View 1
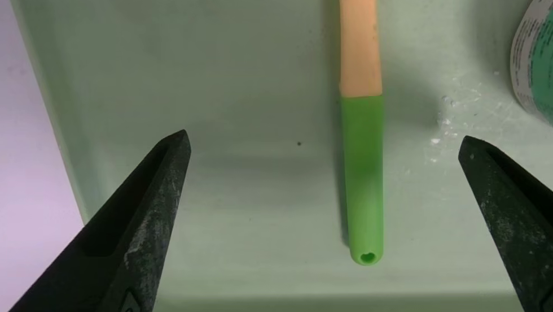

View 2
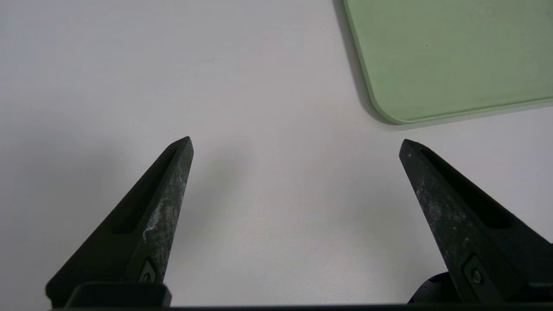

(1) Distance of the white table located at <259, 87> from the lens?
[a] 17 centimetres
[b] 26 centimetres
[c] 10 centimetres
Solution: [b] 26 centimetres
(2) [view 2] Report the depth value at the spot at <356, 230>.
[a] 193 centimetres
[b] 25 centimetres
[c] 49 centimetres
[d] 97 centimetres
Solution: [b] 25 centimetres
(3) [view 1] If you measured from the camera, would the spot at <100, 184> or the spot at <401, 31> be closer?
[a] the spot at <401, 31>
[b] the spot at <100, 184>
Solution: [a] the spot at <401, 31>
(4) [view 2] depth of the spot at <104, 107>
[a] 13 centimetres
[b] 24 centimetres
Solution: [b] 24 centimetres
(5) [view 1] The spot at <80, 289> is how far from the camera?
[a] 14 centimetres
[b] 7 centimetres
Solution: [b] 7 centimetres
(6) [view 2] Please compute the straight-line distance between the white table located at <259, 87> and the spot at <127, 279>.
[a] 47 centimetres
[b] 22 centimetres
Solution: [b] 22 centimetres
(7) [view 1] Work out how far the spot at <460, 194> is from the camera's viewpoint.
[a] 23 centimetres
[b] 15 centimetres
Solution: [b] 15 centimetres
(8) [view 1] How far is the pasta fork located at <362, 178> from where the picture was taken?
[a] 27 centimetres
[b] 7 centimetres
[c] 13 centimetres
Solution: [c] 13 centimetres
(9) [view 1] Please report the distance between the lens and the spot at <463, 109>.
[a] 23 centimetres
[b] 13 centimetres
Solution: [b] 13 centimetres
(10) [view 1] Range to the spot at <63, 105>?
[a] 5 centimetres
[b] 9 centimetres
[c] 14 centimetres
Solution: [c] 14 centimetres
